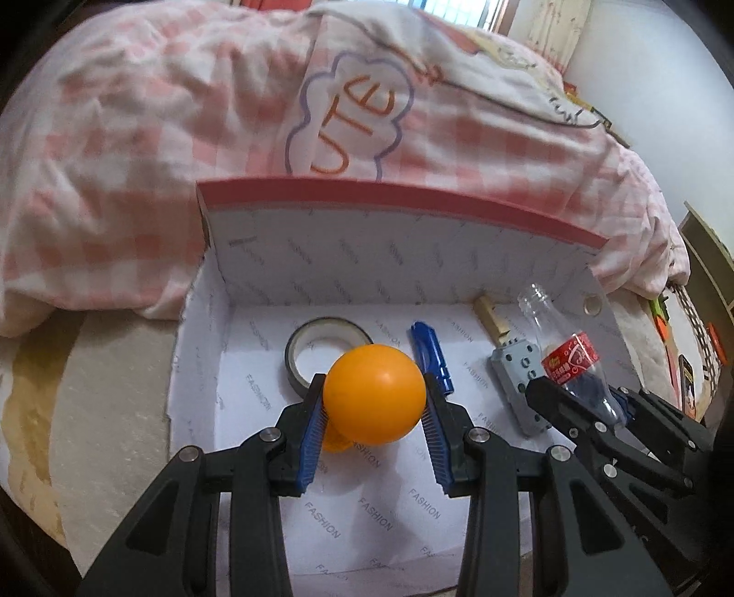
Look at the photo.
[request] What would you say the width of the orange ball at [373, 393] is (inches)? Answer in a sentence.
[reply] The estimated width of the orange ball at [373, 393] is 1.5 inches.
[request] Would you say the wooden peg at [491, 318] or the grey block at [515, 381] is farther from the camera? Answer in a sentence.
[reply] Between the wooden peg at [491, 318] and the grey block at [515, 381], the more distant from the lens is the wooden peg.
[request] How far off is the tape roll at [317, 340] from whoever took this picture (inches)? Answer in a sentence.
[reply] The distance from the camera to the tape roll at [317, 340] is 6.4 inches.
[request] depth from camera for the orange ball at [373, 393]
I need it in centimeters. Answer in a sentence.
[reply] The estimated depth of the orange ball at [373, 393] from the camera is 8.9 centimeters.
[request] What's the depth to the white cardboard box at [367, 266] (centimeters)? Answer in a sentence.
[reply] The white cardboard box at [367, 266] sits 16.2 centimeters from the camera.
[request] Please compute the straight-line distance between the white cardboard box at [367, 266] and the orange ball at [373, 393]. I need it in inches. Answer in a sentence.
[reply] The segment joining the white cardboard box at [367, 266] and the orange ball at [373, 393] has a length of 3.5 inches.
